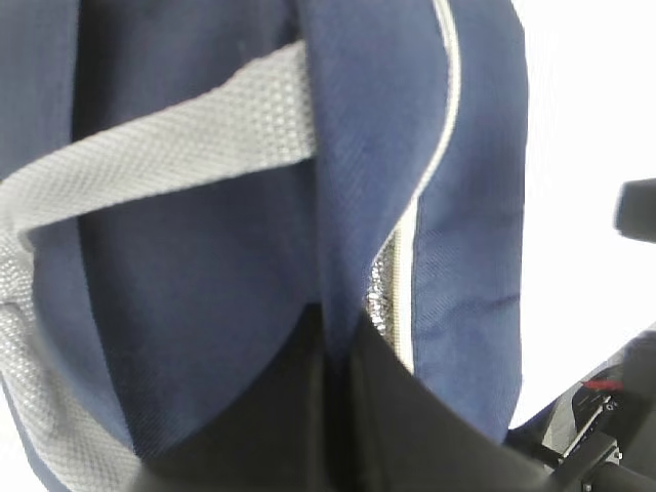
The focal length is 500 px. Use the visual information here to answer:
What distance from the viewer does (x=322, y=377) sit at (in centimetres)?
8.9

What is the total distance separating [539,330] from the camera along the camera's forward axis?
0.513 m

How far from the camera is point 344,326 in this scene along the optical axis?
0.103m

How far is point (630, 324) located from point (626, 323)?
1.1 centimetres

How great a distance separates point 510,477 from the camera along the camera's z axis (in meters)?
0.056

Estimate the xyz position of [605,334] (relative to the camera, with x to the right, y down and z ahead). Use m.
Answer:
(0.319, 0.122, 0.586)

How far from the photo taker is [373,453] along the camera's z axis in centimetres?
6.3

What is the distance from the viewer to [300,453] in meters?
0.061

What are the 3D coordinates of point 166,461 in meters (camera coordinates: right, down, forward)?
(-0.018, 0.027, 0.058)

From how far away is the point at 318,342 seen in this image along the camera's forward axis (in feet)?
0.324

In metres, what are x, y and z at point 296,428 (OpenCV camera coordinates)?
(-0.004, 0.027, 0.068)

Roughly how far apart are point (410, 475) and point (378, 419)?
0.052 feet

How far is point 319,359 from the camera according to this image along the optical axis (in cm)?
9.3

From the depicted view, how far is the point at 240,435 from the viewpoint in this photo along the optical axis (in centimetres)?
6.6

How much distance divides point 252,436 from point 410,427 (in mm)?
21
